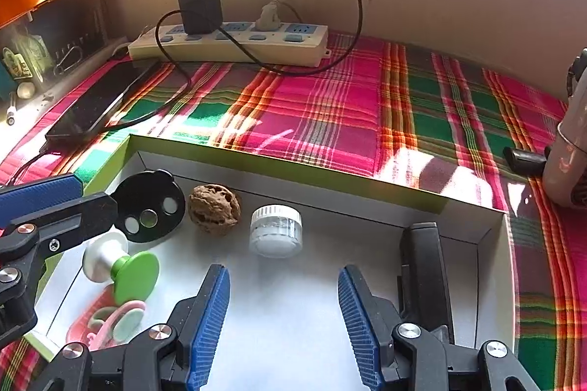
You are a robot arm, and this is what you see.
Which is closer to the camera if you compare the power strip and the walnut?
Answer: The walnut
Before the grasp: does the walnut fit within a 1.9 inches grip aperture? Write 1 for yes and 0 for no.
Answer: 1
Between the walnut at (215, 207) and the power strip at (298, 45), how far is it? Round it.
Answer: About 9 inches
